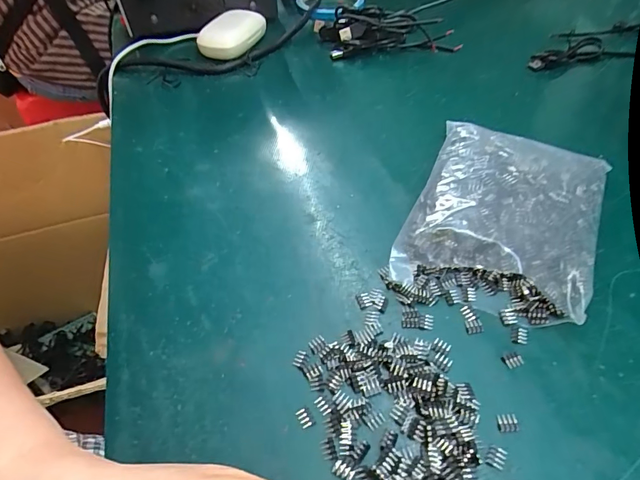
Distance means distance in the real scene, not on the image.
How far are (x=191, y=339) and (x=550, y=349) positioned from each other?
0.207 meters

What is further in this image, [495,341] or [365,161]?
[365,161]

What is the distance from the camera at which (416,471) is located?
0.187m

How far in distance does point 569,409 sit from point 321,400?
12.8 cm

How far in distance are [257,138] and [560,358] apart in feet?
0.933

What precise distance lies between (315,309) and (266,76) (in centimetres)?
29.2

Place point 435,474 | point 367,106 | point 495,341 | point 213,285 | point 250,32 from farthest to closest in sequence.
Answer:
point 250,32, point 367,106, point 213,285, point 495,341, point 435,474

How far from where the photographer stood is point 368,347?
8.95 inches

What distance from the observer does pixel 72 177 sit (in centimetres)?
67.1

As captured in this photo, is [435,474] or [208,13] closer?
[435,474]

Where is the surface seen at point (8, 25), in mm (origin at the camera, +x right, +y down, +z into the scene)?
(-595, -410, 762)

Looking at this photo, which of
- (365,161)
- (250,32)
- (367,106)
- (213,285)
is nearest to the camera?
(213,285)

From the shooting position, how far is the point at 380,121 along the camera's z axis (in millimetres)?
375

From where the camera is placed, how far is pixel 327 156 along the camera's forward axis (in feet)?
1.123

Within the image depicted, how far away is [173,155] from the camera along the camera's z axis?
1.140 ft

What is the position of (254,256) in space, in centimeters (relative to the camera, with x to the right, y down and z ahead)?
(-4.6, 1.1, 27.9)

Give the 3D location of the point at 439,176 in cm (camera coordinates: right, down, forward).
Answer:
(8.7, -4.6, 29.1)

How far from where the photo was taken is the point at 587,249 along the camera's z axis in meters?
0.250

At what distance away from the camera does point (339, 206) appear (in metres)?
0.304

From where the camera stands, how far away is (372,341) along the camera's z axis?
232 millimetres

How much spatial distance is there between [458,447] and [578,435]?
6.2cm

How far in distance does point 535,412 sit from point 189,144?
12.75 inches

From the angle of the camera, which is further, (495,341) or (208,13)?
(208,13)
